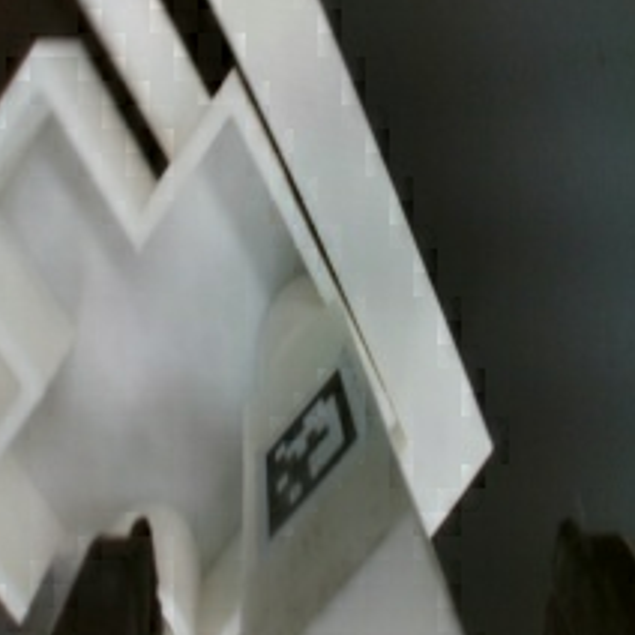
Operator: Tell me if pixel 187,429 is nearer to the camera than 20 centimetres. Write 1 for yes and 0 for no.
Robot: 1
